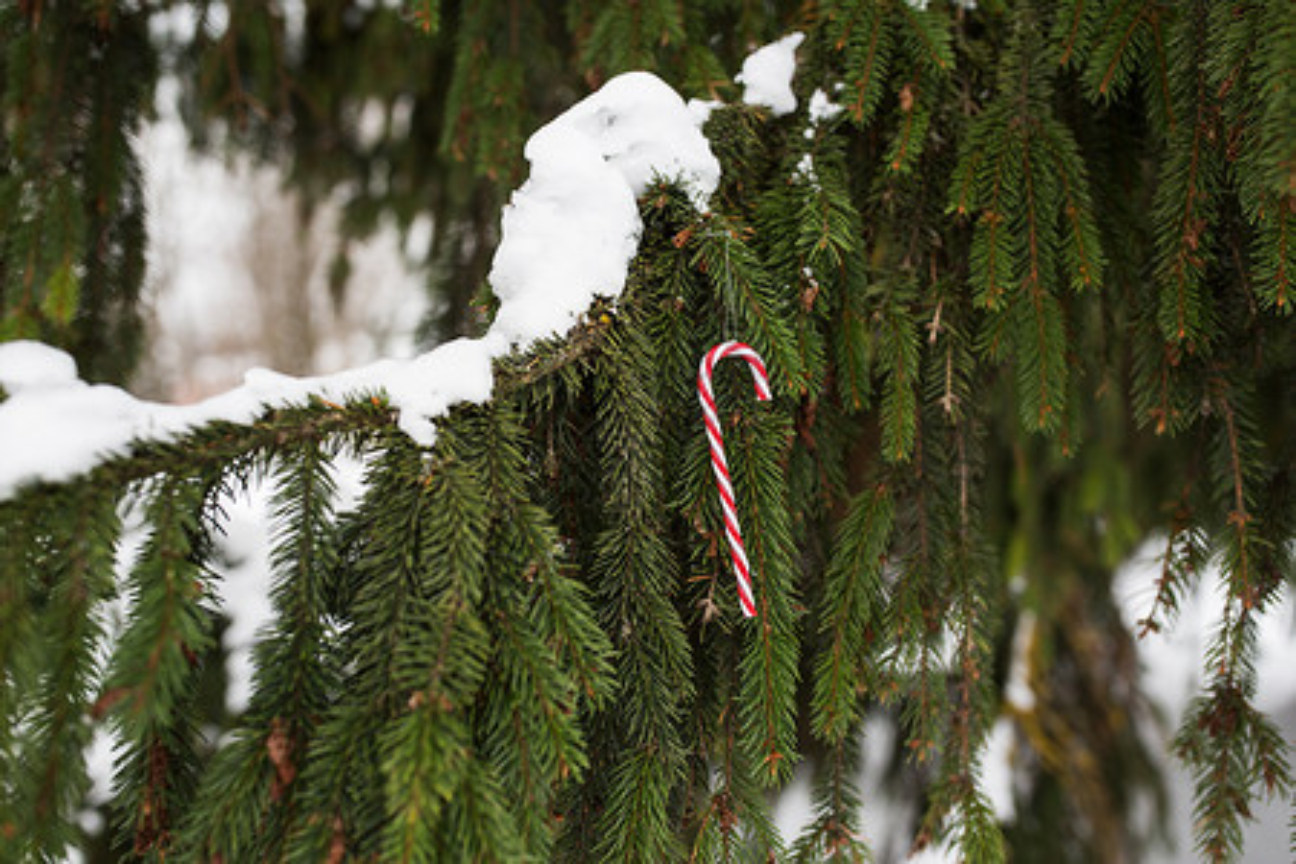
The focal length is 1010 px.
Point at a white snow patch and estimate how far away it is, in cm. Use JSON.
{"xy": [773, 76], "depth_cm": 61.9}
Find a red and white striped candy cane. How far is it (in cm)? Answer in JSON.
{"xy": [721, 456], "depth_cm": 50.6}
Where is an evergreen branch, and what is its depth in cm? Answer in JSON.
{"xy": [773, 603], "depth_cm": 50.7}
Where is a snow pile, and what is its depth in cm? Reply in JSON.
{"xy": [591, 203], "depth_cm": 53.0}
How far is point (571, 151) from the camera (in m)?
0.55
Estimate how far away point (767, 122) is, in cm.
61.3
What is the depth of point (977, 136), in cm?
59.3
